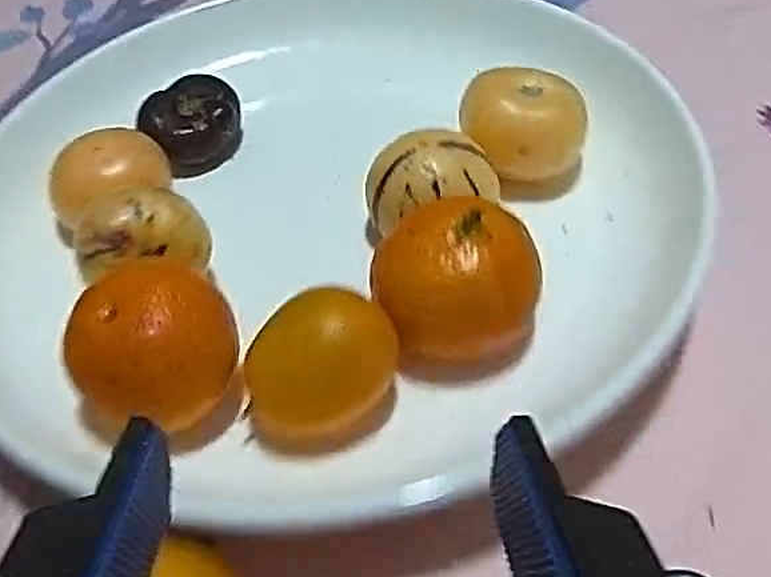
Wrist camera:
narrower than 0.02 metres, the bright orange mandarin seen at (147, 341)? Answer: no
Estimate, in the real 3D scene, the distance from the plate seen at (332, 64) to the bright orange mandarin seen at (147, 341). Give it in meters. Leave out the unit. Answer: 0.182
